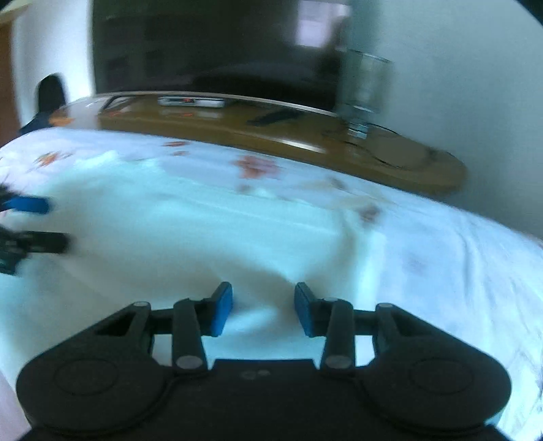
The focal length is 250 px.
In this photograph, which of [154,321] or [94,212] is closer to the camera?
[154,321]

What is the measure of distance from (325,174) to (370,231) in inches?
4.58

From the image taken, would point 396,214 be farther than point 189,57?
No

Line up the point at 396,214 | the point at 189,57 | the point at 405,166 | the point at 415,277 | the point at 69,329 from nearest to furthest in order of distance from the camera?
the point at 69,329 → the point at 415,277 → the point at 396,214 → the point at 405,166 → the point at 189,57

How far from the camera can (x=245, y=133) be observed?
25.85 inches

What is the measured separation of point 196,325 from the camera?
0.08 meters

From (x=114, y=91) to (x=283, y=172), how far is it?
1.08 metres

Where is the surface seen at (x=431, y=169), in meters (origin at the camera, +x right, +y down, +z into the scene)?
(0.482, -0.181, 0.602)

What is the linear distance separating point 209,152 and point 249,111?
1.728 feet

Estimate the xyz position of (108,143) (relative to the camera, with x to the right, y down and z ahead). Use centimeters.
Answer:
(-25.3, -14.3, 33.4)

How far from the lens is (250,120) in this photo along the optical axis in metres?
0.70

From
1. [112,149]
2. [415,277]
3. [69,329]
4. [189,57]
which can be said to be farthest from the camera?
[189,57]

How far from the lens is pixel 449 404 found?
0.03 m

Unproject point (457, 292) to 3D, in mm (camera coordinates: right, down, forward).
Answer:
(178, 56, 180)

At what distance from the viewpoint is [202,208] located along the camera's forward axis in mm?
224

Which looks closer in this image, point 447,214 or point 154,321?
point 154,321

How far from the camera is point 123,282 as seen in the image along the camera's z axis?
0.504 ft

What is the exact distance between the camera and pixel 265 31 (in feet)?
1.86

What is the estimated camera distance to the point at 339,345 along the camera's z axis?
65mm

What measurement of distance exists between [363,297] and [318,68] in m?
0.66

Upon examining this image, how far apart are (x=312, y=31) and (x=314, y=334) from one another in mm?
743

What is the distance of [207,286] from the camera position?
0.527 feet

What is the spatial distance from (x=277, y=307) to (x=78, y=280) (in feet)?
0.48
